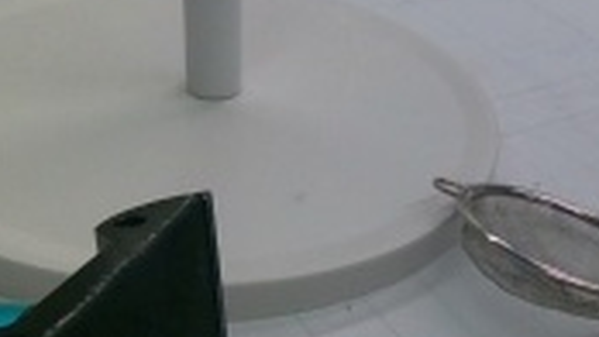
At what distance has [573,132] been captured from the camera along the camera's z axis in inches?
11.86

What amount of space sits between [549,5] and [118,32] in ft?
0.789

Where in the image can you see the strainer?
[562, 256]

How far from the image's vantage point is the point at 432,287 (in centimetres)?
21.9

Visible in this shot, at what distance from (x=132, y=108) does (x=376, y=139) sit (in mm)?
82

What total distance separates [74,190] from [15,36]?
0.333 feet

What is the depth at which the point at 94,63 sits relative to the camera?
0.292m

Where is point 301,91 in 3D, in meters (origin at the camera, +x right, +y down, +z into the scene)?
(0.002, -0.029, 0.289)

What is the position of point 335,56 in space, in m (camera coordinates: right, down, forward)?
(0.016, -0.046, 0.315)

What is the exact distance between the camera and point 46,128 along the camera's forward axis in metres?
0.255

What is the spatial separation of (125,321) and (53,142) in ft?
0.588

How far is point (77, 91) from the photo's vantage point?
276 millimetres

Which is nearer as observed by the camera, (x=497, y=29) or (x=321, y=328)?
(x=321, y=328)

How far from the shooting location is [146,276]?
85 millimetres

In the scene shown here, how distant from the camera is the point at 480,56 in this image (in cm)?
35.4

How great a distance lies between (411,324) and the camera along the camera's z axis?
0.205 metres

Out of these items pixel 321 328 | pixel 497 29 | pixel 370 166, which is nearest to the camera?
pixel 321 328

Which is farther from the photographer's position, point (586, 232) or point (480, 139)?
point (480, 139)
